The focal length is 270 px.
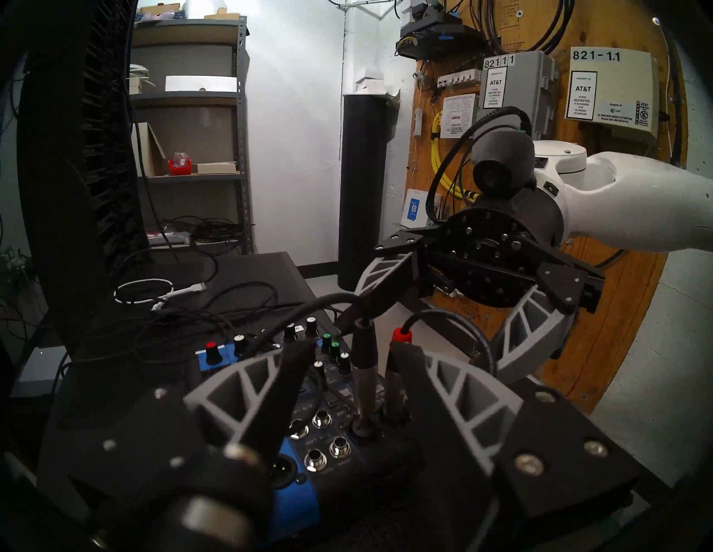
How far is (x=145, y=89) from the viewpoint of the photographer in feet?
3.511

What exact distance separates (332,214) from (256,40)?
45.39 inches

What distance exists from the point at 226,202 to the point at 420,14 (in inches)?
56.76

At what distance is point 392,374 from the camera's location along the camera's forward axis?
163 mm

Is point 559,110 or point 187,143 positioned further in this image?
point 187,143

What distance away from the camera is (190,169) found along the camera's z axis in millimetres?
1255

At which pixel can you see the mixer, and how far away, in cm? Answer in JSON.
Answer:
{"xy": [340, 450], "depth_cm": 15.3}

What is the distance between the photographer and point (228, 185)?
154.2 cm

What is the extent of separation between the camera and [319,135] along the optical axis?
168.2cm

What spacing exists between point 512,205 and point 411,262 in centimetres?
7.7

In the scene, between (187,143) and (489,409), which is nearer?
(489,409)

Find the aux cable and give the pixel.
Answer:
[365,371]

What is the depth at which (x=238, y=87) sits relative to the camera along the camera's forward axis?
45.80 inches

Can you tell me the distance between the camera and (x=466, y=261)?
19.1cm

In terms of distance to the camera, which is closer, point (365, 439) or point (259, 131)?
point (365, 439)

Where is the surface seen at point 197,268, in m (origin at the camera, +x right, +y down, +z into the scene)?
(-0.304, -0.010, 0.499)

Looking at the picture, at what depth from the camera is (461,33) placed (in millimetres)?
812

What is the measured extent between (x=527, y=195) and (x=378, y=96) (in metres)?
1.598

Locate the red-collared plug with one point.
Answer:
(402, 339)

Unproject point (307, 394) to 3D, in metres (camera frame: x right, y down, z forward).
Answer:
(-0.036, 0.091, 0.200)
